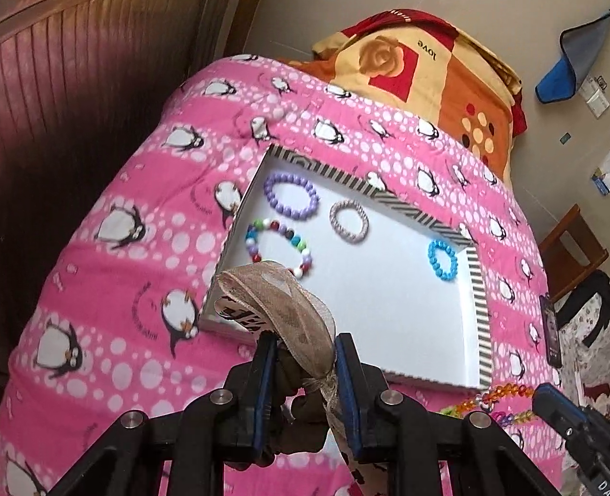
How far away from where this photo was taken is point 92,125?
341 mm

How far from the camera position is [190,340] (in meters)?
0.23

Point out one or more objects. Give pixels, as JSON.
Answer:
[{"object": "wood panelling", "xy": [20, 160]}]

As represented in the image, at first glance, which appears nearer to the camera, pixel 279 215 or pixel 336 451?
pixel 336 451

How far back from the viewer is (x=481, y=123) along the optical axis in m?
0.59

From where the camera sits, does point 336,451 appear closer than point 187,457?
No

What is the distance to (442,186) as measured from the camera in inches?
19.59

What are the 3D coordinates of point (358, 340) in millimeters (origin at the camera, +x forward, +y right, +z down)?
(284, 54, 92)

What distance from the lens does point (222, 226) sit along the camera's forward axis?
0.30 m

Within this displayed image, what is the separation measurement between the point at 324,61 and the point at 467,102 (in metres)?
0.35

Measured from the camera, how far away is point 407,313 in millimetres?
325

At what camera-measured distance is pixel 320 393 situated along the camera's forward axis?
104 millimetres

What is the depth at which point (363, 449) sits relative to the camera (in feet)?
0.20

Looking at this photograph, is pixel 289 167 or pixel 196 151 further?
pixel 289 167

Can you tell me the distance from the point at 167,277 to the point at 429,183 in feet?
1.46

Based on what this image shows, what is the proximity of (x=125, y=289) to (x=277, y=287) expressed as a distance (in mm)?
186

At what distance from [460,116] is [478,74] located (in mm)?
165

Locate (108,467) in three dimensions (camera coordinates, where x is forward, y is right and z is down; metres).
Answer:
(0.045, -0.049, 0.052)
